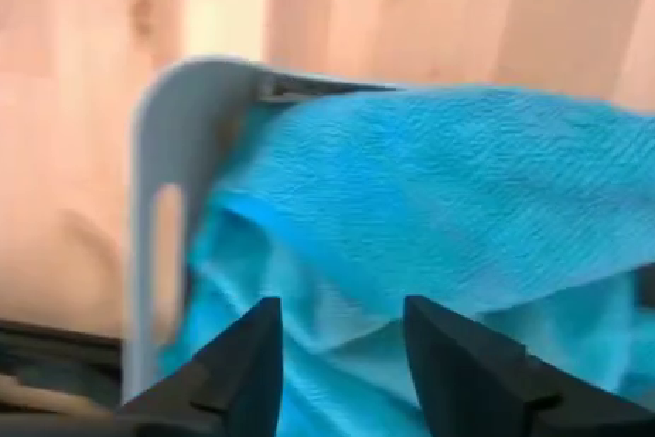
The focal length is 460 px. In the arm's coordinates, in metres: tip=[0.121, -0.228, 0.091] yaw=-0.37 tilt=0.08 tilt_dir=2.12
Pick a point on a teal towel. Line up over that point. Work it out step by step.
Teal towel: pixel (484, 198)
Where the gripper would land: (338, 264)
Gap right in the picture: about 0.043 m
Gap up in the picture: about 0.022 m
Picture right, in the arm's axes = (cos(yaw), sin(yaw)) = (cos(-0.37), sin(-0.37)) = (0.932, -0.362)
Picture up, in the arm's axes = (-sin(yaw), cos(yaw)) = (0.362, 0.932)
Move = gap right * picture right + gap up * picture up = 0.043 * (0.932, -0.362) + 0.022 * (0.362, 0.932) = (0.048, 0.005) m
Target = tip + move = (0.121, -0.228) + (0.048, 0.005) = (0.169, -0.223) m
Length of the move = sqrt(0.048^2 + 0.005^2) = 0.048 m
Already lined up (within 0.02 m)? 0.048 >= 0.02, so no
